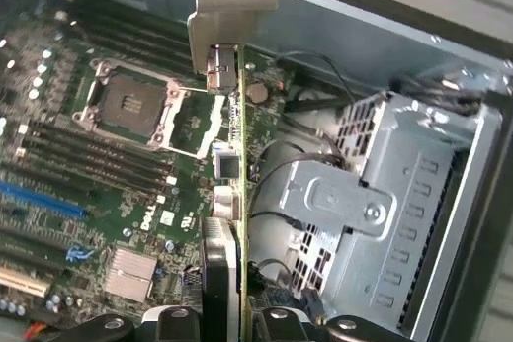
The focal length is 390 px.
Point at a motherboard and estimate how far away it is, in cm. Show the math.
Pixel: (93, 130)
Opposite edges: (66, 321), (141, 10)
Apparent size = √((141 − 66)² + (321 − 10)²) = 320 px
Actual size ≈ 31.3 cm
Distance = focal length × actual size / apparent size = 390 × 31.3 / 320 = 38.1 cm
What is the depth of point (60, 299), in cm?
37.9
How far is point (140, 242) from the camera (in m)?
0.385
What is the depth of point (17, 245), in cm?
38.2
